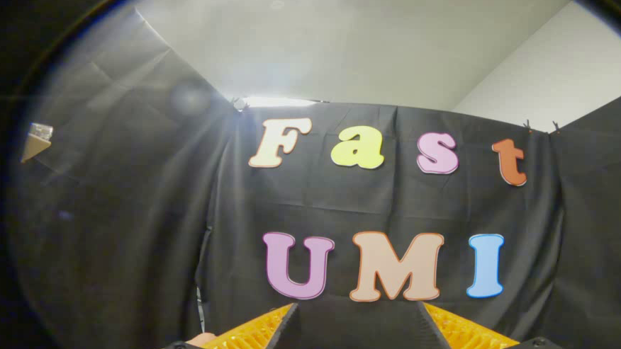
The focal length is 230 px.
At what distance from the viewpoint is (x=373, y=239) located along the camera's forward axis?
31.85 inches

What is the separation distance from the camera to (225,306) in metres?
0.844

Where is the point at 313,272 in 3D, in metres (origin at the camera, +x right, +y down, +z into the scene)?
(-0.001, 0.426, 0.822)

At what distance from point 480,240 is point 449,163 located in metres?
0.389

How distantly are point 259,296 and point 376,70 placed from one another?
233.9 centimetres

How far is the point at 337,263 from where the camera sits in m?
0.812

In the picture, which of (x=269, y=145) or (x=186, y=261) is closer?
(x=186, y=261)

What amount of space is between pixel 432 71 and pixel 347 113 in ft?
5.026

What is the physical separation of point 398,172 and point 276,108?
772 mm

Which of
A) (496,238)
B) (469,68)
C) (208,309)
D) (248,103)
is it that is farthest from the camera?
(469,68)

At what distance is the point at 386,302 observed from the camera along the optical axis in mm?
696

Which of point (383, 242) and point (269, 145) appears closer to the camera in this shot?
point (383, 242)

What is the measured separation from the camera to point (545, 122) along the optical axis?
0.781 meters

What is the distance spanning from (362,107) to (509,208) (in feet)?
2.850

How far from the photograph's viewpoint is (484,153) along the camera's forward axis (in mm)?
815

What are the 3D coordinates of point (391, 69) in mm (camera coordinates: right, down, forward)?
(718, -1254, 2019)

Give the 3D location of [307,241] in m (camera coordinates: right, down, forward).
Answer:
(-0.019, 0.296, 0.880)

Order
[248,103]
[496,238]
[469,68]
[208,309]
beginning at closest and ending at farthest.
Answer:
[496,238] → [208,309] → [248,103] → [469,68]

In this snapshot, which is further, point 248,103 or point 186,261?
point 248,103

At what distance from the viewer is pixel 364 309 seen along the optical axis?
2.324 ft

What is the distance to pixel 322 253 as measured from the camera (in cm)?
84.3

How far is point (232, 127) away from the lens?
49.67 inches

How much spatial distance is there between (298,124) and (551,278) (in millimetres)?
1473
